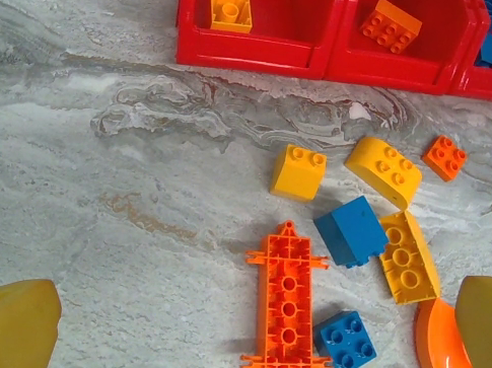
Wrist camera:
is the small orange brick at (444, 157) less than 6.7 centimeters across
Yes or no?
Yes.
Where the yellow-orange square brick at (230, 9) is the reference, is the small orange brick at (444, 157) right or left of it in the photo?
right
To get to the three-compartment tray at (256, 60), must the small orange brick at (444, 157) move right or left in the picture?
left
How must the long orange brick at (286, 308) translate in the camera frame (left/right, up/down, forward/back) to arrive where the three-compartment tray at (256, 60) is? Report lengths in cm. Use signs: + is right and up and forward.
-2, 18, 5
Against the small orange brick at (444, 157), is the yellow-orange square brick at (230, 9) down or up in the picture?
up
